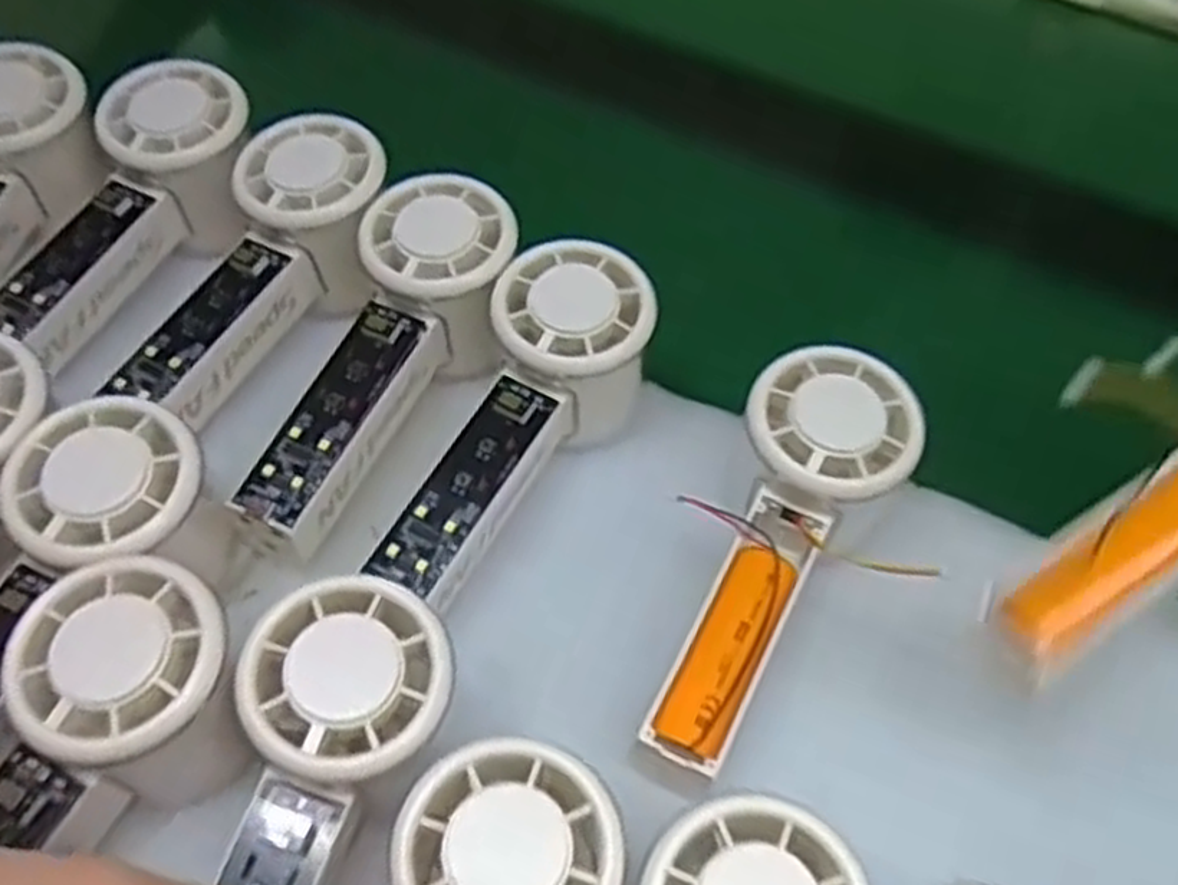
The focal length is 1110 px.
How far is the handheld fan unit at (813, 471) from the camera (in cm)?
36.8
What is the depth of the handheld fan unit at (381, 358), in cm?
40.7
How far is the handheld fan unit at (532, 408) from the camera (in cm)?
39.2
